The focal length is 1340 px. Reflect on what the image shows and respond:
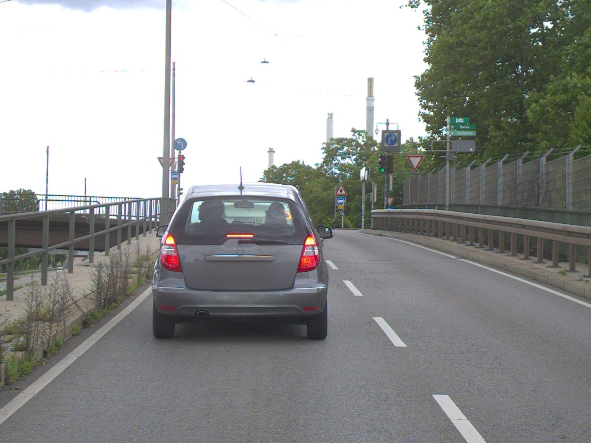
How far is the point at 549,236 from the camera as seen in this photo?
25.3 meters

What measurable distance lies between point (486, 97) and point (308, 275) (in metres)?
33.7

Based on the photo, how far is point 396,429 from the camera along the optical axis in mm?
8844

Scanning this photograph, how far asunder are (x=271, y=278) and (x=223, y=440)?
4750 mm

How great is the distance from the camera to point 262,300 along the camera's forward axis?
1293 cm

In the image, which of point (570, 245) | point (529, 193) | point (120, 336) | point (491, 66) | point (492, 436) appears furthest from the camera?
point (491, 66)

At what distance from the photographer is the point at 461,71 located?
142 ft

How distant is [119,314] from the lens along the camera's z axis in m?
16.1

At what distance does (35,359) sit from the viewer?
35.9 ft

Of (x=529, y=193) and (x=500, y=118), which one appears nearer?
(x=529, y=193)

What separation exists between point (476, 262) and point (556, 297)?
28.4 ft

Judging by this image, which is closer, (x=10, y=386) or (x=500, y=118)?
(x=10, y=386)

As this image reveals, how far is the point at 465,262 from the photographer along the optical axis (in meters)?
28.9

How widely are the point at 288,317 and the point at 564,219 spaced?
1558cm

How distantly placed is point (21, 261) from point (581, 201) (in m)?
14.5

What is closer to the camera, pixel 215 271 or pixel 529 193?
pixel 215 271

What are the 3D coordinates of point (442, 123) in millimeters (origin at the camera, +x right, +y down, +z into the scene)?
(5537, -3656, 50465)

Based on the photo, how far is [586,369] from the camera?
39.3 feet

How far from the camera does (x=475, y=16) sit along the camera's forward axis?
4873 cm

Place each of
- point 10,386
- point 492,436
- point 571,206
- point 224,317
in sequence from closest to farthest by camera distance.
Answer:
1. point 492,436
2. point 10,386
3. point 224,317
4. point 571,206

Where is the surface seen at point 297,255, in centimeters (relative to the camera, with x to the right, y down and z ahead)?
(2, 33, 1302)

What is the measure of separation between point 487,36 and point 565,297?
24.5m

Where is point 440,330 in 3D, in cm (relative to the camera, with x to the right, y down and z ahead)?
(163, 122, 1517)
